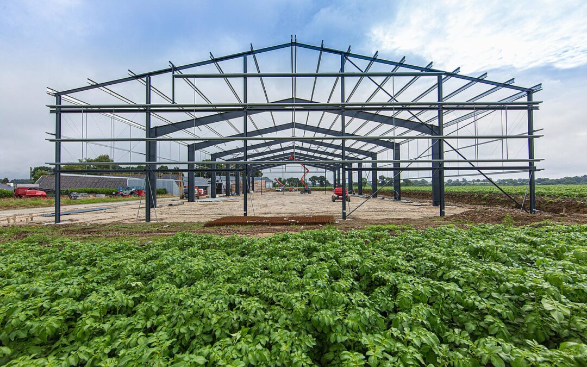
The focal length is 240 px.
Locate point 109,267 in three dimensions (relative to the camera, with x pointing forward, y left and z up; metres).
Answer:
(4.26, 3.32, -1.52)

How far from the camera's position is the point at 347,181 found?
48.6 meters

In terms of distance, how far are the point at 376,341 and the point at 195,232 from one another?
29.7 ft

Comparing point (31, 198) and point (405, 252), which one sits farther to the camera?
point (31, 198)

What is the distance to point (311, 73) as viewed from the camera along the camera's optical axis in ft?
42.2

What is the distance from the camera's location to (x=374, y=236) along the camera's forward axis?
7.40 m

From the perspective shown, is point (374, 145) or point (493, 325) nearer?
point (493, 325)

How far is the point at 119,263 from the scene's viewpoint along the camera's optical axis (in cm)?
435

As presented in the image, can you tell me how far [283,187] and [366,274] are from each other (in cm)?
4242

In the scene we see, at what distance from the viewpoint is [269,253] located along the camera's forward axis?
5207 millimetres

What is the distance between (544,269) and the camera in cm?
348

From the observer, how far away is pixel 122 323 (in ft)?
8.42

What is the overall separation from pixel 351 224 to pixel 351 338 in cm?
943

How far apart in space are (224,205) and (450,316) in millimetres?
22175

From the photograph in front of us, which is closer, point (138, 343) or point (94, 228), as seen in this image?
point (138, 343)

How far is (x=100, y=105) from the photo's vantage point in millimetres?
12328

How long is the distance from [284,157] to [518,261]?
3446cm

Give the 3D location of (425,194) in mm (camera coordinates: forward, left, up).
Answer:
(31812, -17825, -1464)

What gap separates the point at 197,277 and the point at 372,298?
2719 mm

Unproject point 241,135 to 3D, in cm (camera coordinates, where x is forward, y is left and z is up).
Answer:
(2303, 511, 472)

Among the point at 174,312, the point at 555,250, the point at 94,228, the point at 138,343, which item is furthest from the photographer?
the point at 94,228

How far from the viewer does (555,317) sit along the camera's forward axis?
2334 millimetres

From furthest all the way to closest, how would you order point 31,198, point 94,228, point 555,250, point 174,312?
1. point 31,198
2. point 94,228
3. point 555,250
4. point 174,312
